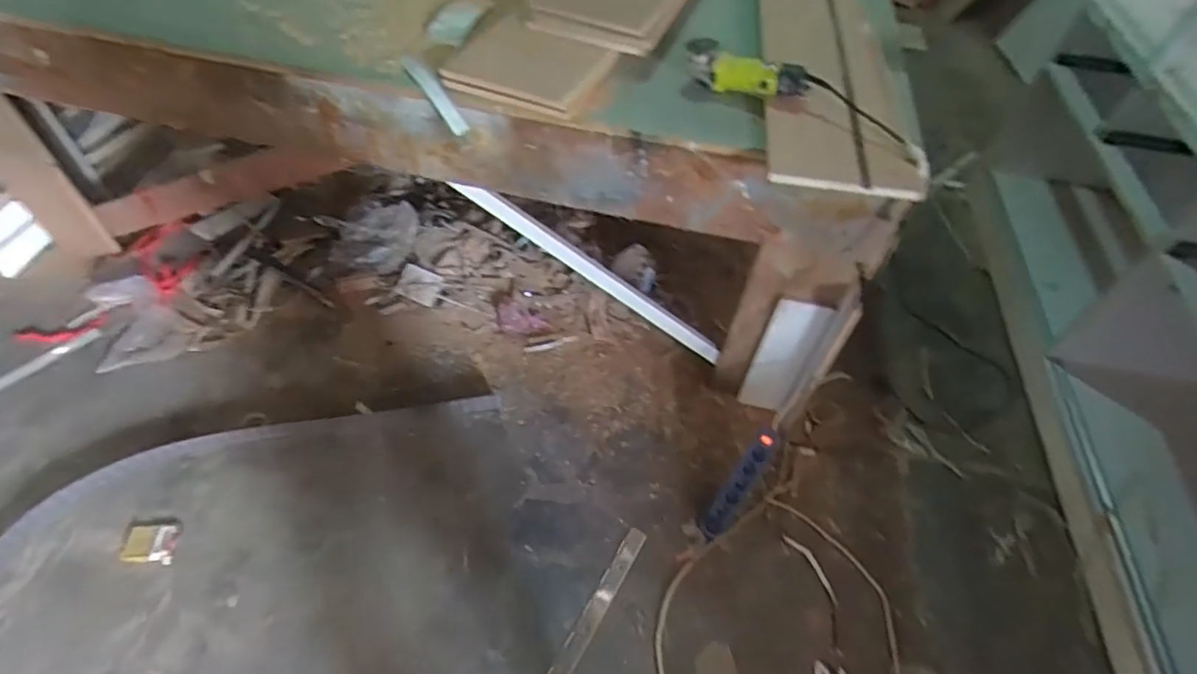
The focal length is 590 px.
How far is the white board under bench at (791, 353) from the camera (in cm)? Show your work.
Edges: (809, 303), (758, 408)
Real size ≈ 29.5 cm
Size in the image = √((809 − 758)² + (408 − 303)²) = 117 px
Depth = focal length × real size ÷ size in the image = 590 × 29.5 ÷ 117 = 148.8 cm
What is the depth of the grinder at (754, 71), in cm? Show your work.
Edges: (685, 44), (813, 83)
Real size ≈ 27.8 cm
Size in the image = √((813 − 685)² + (83 − 44)²) = 134 px
Depth = focal length × real size ÷ size in the image = 590 × 27.8 ÷ 134 = 122.4 cm
